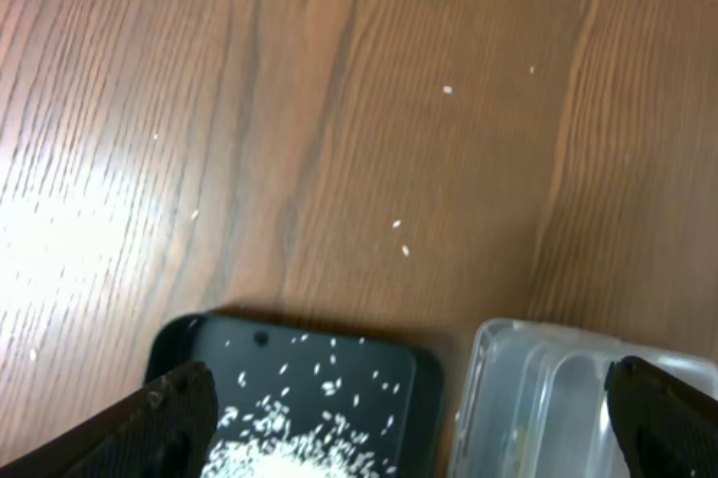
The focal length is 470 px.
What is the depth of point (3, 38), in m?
0.291
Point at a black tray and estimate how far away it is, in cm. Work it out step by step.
Location: (240, 346)
Endpoints: (147, 369), (438, 418)
Span in pixels = sqrt((438 - 147)^2 + (418 - 369)^2) = 295 px
Real span: about 20.7 cm
Depth = focal length * real span / span in pixels = 470 * 20.7 / 295 = 33.0 cm
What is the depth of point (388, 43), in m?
0.355
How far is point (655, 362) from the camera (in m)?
0.306
